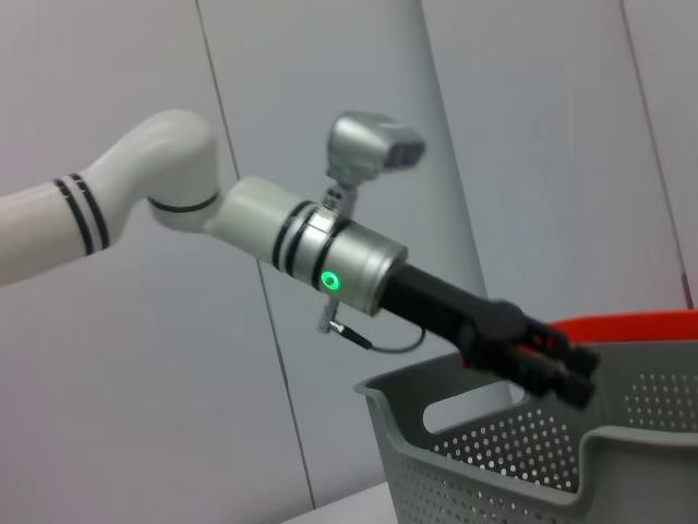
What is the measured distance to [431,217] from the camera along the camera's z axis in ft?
3.231

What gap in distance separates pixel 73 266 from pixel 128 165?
0.392 metres

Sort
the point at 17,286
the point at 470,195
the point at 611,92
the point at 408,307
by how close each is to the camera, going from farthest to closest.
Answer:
the point at 470,195 > the point at 17,286 > the point at 611,92 > the point at 408,307

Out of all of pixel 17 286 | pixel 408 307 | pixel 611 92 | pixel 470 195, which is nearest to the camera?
pixel 408 307

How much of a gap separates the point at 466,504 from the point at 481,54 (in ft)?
2.028

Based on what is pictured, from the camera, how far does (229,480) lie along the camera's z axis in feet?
2.774

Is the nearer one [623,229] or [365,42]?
[623,229]

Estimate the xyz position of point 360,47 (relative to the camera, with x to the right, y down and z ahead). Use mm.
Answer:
(7, -317, 968)

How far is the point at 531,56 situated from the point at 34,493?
0.759 meters

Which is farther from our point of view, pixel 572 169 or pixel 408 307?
pixel 572 169

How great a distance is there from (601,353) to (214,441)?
1.588 feet

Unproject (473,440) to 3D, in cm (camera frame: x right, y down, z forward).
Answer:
(10.9, 16.2, 61.2)

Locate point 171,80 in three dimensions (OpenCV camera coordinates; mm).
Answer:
(-239, -239, 864)

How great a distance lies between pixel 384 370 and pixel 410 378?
1.140ft

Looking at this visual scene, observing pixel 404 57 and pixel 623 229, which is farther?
pixel 404 57

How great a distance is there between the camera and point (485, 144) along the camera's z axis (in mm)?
883

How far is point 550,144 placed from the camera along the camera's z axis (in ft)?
2.471

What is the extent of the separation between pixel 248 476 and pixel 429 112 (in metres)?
0.578

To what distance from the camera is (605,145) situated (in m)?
0.667

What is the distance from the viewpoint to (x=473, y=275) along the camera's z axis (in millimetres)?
1002

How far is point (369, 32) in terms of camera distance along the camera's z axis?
0.975 meters

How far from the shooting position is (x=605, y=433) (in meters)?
0.284

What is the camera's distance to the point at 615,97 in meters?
0.642
